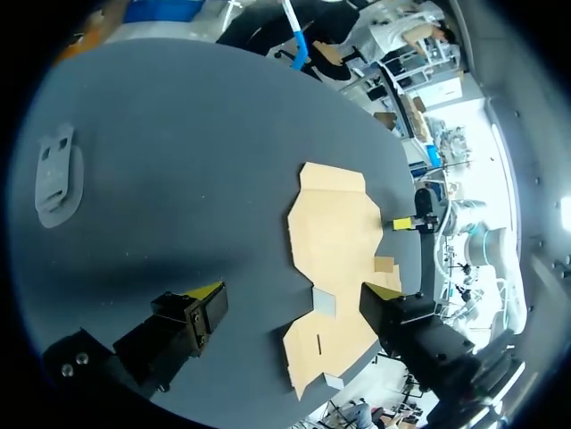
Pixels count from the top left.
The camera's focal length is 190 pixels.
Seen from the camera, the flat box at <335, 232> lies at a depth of 12 inches.
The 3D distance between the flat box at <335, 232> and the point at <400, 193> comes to 15 inches.
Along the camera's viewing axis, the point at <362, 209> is 14 inches out.
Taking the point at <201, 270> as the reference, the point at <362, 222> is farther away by 8 inches.
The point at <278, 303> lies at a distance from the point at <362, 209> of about 10 inches.
